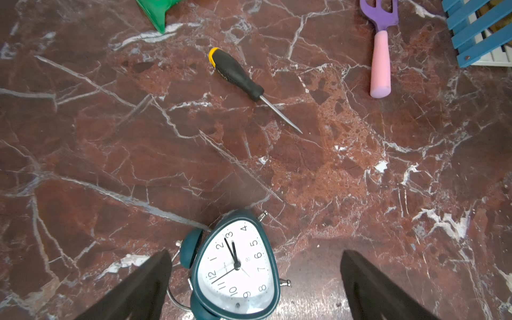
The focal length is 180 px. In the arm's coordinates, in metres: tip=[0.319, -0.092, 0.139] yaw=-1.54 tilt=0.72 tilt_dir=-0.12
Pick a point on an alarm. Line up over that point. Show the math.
Alarm: at (235, 266)
Spot straight below the gripper: (244, 236)
Error right in the image ≈ -0.008 m
Error up in the image ≈ -0.025 m
Image right, in the arm's axes = (cos(yaw), sin(yaw)) = (cos(-1.54), sin(-1.54)) = (0.031, -1.000)
Image up, in the arm's axes = (-sin(yaw), cos(yaw)) = (1.000, 0.031)
Move = error right * image right + error up * image up = -0.008 * (0.031, -1.000) + (-0.025) * (1.000, 0.031) = (-0.025, 0.007) m
Goal = tip + move = (0.319, -0.092) + (-0.025, 0.007) = (0.294, -0.085) m
Distance to move = sqrt((-0.025)^2 + 0.007^2) = 0.026 m
Lined up already (within 0.02 m)? 0.026 >= 0.02, so no
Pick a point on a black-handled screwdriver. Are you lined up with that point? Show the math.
Black-handled screwdriver: at (235, 73)
Spot straight below the gripper: (244, 236)
Error right in the image ≈ -0.011 m
Error up in the image ≈ 0.184 m
Image right, in the arm's axes = (cos(yaw), sin(yaw)) = (cos(-1.54), sin(-1.54)) = (0.031, -1.000)
Image up, in the arm's axes = (-sin(yaw), cos(yaw)) = (1.000, 0.031)
Move = error right * image right + error up * image up = -0.011 * (0.031, -1.000) + 0.184 * (1.000, 0.031) = (0.184, 0.017) m
Goal = tip + move = (0.319, -0.092) + (0.184, 0.017) = (0.503, -0.075) m
Distance to move = sqrt(0.184^2 + 0.017^2) = 0.185 m
Lined up (within 0.02 m)? 0.185 >= 0.02, so no
